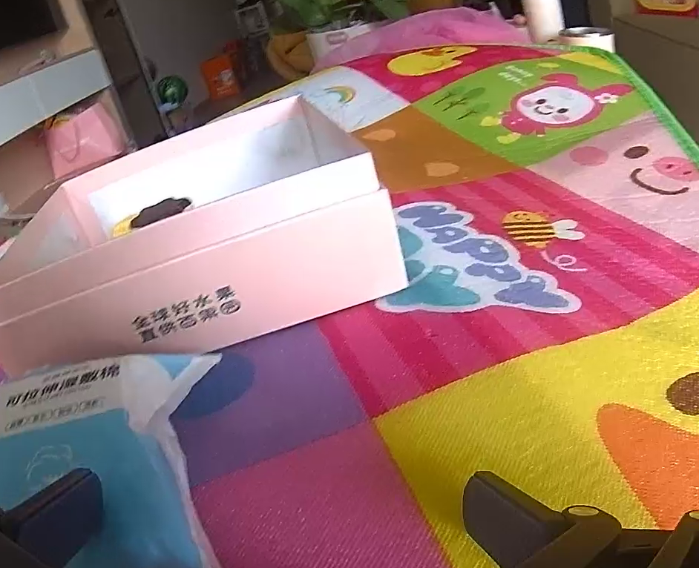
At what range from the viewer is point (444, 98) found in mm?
538

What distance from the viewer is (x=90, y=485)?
11.1 cm

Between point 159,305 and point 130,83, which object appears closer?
point 159,305

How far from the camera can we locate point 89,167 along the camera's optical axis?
7.013 feet

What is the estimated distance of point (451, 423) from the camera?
0.601 ft

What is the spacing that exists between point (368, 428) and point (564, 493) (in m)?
0.07

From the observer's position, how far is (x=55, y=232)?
0.34 m

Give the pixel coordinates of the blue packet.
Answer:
[96,462]

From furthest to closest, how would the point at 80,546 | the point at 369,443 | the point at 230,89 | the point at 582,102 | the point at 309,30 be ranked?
the point at 230,89
the point at 309,30
the point at 582,102
the point at 369,443
the point at 80,546

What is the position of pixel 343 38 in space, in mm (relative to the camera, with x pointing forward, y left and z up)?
(1205, 2, 572)

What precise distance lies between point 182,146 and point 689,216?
34.5 cm

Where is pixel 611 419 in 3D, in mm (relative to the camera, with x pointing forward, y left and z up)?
(169, -90, -43)

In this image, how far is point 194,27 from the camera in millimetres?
4136

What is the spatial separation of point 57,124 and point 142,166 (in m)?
2.04

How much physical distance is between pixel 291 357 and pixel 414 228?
0.13 m

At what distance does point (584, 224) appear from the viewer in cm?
31.0

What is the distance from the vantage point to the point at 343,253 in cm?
24.4

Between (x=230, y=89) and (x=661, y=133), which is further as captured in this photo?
(x=230, y=89)
